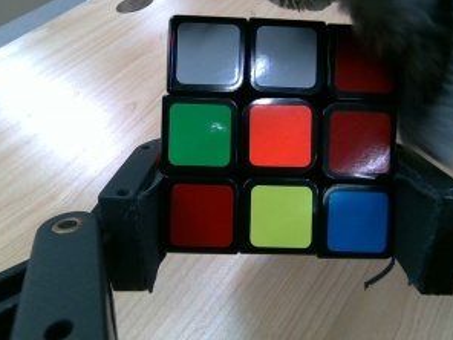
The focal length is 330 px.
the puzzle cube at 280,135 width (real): 5.8 cm
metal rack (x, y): No metal rack in view
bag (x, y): No bag in view
